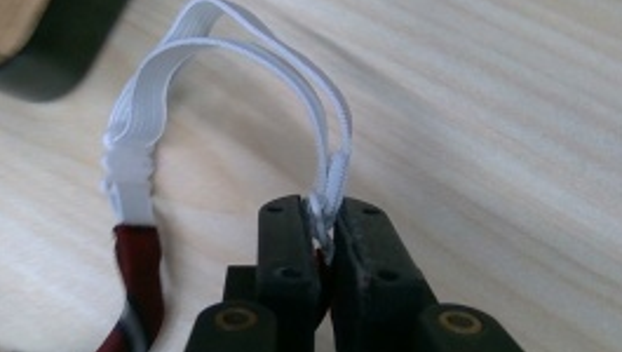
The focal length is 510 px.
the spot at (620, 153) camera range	14cm
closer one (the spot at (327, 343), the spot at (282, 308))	The spot at (282, 308)
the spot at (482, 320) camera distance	7cm
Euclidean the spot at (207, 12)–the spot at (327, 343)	9cm
